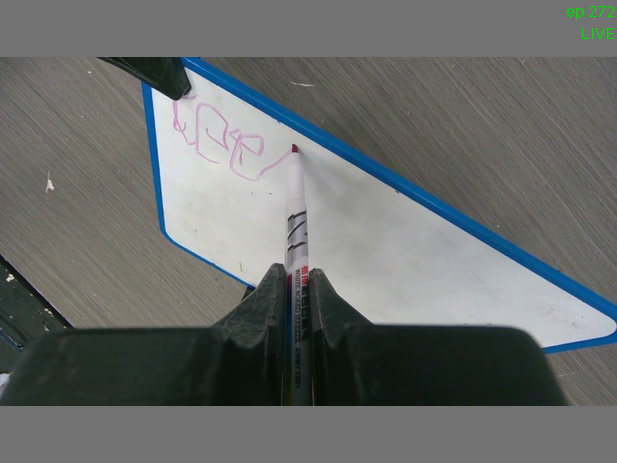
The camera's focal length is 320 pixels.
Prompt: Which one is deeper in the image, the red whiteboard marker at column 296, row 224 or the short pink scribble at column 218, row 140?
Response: The short pink scribble

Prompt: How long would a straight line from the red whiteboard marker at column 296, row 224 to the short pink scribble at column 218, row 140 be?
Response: About 0.08 m

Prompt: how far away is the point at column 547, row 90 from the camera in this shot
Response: About 0.32 m

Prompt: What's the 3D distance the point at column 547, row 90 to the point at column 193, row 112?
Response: About 0.35 m

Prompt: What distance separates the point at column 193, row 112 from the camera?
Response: About 0.17 m

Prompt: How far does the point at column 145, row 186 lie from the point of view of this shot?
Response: About 0.34 m

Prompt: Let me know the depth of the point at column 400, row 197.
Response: About 0.16 m

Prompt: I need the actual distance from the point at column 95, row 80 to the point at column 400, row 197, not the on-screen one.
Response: About 0.34 m

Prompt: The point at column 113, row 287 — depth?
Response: About 0.35 m

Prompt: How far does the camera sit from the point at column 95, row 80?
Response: About 0.32 m

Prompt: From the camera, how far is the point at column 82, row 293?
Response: About 0.36 m

